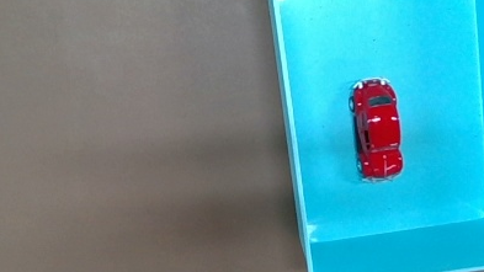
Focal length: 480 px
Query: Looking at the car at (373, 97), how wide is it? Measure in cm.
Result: I'd say 4.6 centimeters.
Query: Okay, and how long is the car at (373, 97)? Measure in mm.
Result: Roughly 109 millimeters.
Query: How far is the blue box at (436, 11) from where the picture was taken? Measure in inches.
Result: Approximately 20.4 inches.
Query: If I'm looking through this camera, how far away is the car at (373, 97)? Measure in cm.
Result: 50.3 centimeters.
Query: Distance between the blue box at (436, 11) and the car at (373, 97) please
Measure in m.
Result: Around 0.123 meters.
